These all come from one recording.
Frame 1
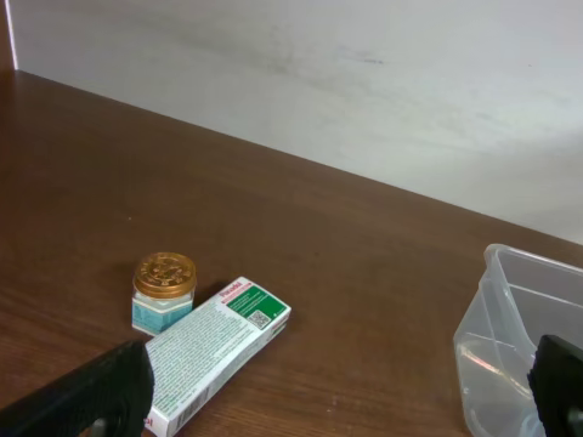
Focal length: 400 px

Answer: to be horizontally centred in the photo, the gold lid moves right.
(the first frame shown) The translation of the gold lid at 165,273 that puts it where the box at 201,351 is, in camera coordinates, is 30 mm to the right, 47 mm down and 17 mm back.
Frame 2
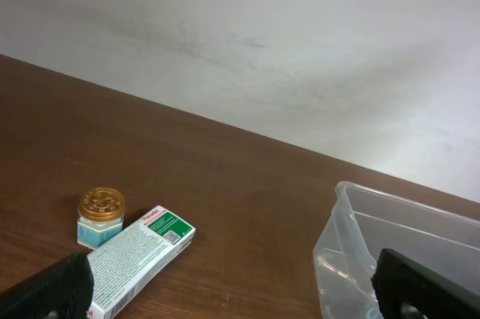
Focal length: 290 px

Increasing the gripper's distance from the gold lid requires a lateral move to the right.
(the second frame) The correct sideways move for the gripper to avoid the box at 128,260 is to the right.
